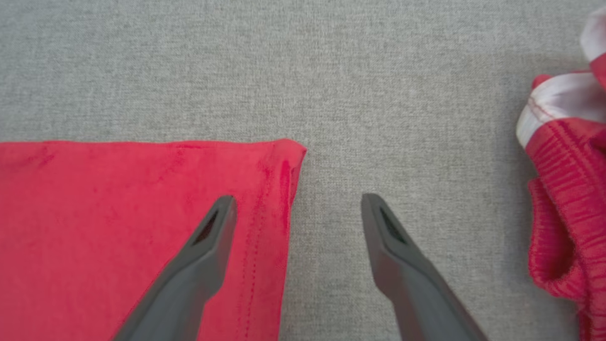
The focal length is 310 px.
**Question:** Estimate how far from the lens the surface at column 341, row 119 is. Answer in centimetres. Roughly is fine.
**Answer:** 15 cm.

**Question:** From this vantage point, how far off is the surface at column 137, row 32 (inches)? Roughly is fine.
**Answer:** 6 in.

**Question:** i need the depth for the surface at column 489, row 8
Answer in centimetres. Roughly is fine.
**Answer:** 17 cm.

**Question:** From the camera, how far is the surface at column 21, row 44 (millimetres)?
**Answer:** 155 mm.

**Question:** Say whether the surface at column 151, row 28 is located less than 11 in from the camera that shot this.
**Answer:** Yep.

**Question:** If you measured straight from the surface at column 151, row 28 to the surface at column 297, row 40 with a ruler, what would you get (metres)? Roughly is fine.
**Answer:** 0.08 m.

